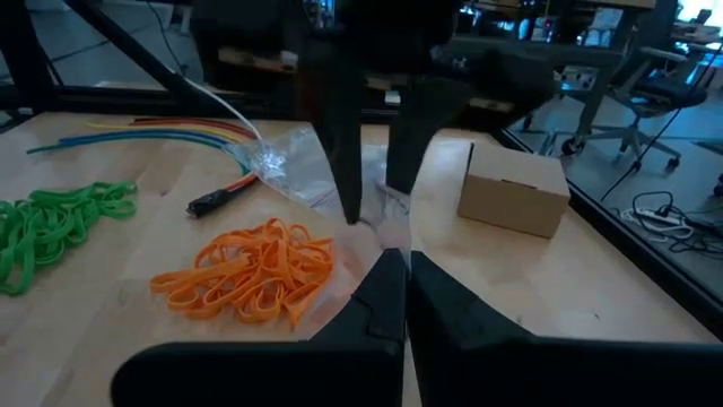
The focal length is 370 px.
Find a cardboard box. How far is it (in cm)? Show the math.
Position in the image: (515, 192)
Opposite edges: (464, 179), (567, 201)
Size in the image = √((567 − 464)² + (201 − 179)²) = 105 px
Actual size ≈ 10.3 cm
Depth = focal length × actual size ÷ size in the image = 370 × 10.3 ÷ 105 = 36.3 cm
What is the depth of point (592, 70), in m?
2.46
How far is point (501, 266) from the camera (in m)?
0.34
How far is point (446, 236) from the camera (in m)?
0.38
